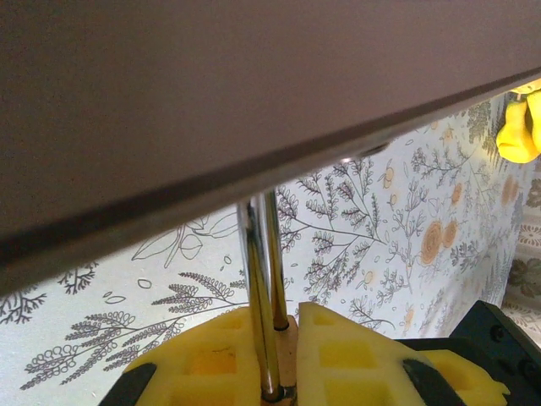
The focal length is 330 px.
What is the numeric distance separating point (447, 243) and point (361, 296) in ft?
0.46

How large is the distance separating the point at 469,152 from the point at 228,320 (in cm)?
30.2

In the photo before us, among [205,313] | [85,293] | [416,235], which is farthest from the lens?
[416,235]

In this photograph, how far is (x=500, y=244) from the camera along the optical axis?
0.46 m

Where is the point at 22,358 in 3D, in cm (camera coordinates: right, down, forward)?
(-7.2, 4.5, 9.4)

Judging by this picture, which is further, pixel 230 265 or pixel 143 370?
pixel 230 265

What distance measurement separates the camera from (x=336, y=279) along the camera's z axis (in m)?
0.20

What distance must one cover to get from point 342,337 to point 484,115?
322 millimetres

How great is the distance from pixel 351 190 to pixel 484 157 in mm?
231

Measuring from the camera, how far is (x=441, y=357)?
4.33 inches

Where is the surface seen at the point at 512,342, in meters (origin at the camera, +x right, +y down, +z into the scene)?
(0.093, 0.054, 0.126)

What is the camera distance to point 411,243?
0.838ft

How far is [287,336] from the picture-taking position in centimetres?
7.9

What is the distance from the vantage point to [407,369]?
6.1 centimetres

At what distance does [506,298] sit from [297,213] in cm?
59.9

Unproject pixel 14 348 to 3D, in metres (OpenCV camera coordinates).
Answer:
(-0.073, 0.041, 0.092)

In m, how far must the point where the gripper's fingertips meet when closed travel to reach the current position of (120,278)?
0.06

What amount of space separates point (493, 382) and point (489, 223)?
34.5cm

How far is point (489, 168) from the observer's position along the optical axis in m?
0.35

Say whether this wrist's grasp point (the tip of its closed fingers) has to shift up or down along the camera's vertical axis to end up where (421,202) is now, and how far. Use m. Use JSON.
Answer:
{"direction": "up", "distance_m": 0.035}

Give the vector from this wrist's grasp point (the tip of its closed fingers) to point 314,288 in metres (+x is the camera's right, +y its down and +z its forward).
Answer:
(0.021, 0.013, 0.089)

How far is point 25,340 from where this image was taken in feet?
0.31

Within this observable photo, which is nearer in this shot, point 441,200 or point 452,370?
point 452,370

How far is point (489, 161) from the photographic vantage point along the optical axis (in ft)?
1.14

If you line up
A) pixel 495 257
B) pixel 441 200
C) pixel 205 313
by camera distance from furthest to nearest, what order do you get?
pixel 495 257
pixel 441 200
pixel 205 313

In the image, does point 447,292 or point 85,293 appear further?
point 447,292

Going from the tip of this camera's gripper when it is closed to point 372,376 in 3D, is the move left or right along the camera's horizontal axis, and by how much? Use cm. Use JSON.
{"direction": "right", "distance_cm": 1.6}
